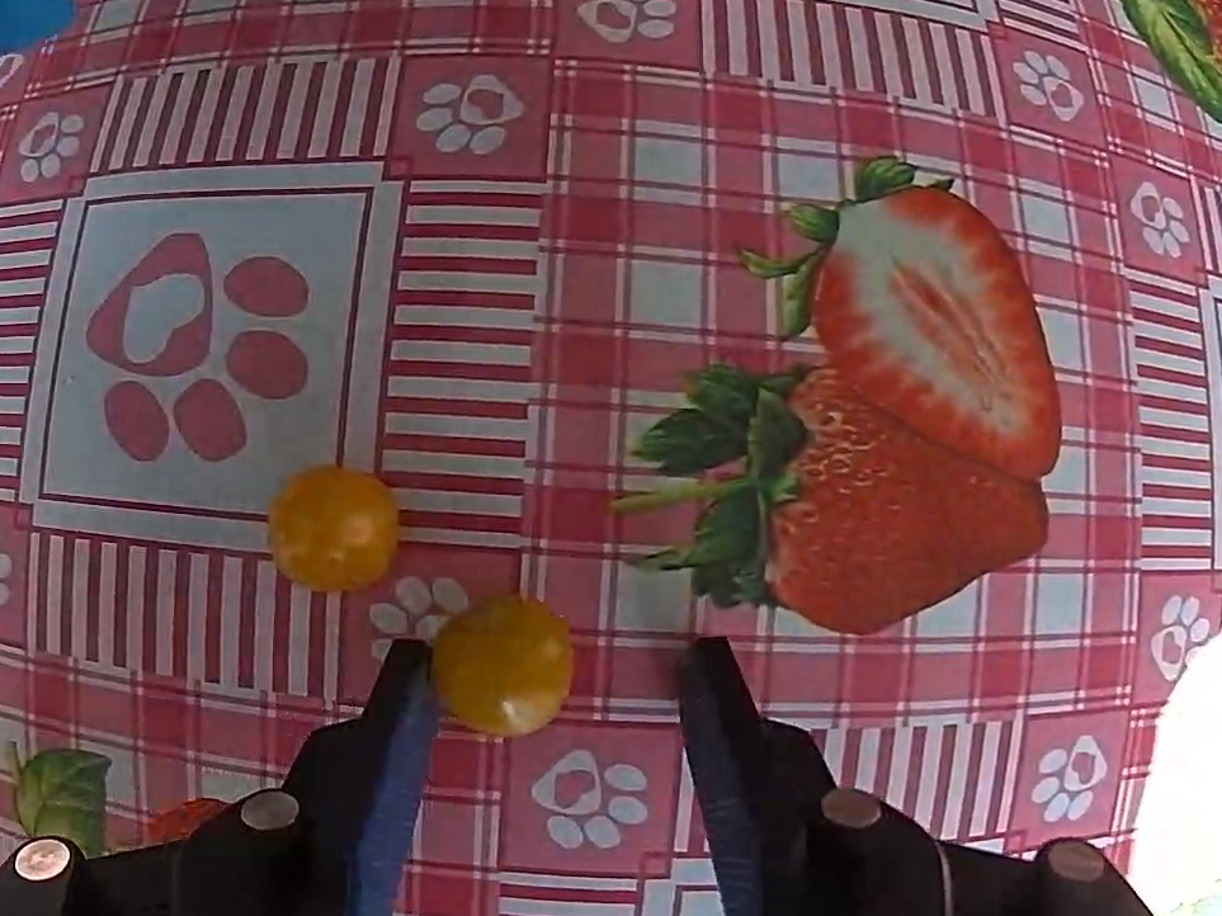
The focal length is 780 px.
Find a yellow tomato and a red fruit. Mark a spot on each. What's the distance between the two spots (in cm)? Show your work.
Yellow tomato: pixel (500, 656), depth ≈ 11.4 cm
Red fruit: pixel (924, 301), depth ≈ 13.3 cm
Difference across the image ≈ 9.7 cm
Depth difference = 13.3 - 11.4 = 1.9 cm
Distance = √(difference across the image² + depth difference²) = √(9.7² + 1.9²) = 9.9 cm
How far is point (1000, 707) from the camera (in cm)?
12.6
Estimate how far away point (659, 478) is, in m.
0.13
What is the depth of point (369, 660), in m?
0.13
